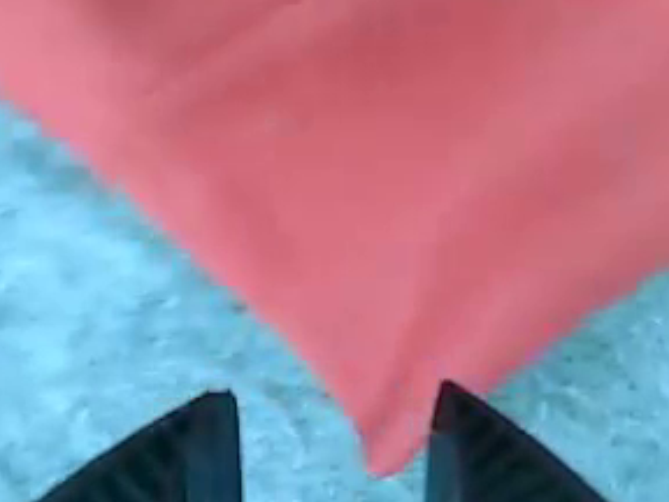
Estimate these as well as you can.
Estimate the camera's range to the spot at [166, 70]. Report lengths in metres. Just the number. 0.151
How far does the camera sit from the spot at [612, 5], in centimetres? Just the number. 15.7
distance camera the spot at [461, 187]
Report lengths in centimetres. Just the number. 16.5
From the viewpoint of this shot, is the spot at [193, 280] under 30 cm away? yes
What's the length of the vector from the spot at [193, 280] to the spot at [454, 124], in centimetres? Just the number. 5.7
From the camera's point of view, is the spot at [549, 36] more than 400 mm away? no
